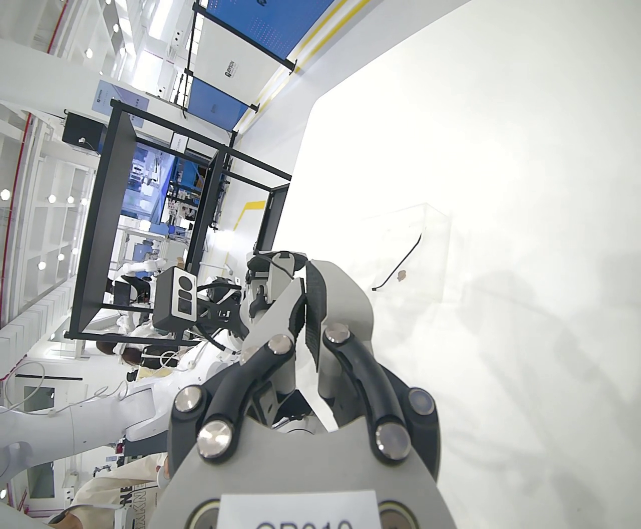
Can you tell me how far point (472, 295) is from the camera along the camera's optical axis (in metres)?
0.22

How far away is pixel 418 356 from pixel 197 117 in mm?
5340

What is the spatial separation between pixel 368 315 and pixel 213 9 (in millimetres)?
3847

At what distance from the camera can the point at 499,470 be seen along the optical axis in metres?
0.17

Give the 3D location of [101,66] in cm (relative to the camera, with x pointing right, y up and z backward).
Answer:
(-333.6, 323.4, -346.9)

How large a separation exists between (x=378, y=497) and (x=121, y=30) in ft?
20.36

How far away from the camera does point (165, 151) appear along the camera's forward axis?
115.7 cm

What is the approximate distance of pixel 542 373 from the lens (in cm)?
16.5

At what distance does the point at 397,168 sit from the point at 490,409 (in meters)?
0.29

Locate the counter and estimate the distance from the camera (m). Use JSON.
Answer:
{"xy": [526, 151], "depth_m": 0.200}

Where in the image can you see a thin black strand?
(403, 257)

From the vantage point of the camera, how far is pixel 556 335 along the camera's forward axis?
0.16 meters

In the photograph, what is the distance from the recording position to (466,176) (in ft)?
0.80

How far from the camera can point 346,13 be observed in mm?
2164

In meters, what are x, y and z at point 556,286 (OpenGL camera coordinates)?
(0.184, -0.014, -0.168)

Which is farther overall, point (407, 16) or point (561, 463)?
point (407, 16)

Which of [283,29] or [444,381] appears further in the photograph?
[283,29]

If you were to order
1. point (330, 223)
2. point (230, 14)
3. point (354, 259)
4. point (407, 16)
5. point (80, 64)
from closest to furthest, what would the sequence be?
point (354, 259)
point (330, 223)
point (407, 16)
point (230, 14)
point (80, 64)

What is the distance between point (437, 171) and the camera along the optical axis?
0.906 ft
